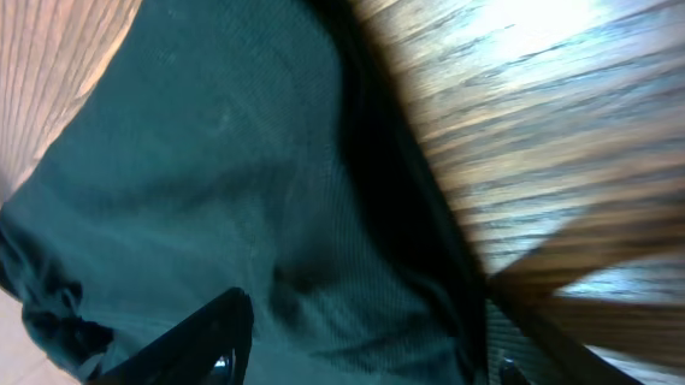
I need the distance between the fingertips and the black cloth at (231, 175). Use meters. That's about 0.059 m.
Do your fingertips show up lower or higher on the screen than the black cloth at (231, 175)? The fingertips are lower in the picture.
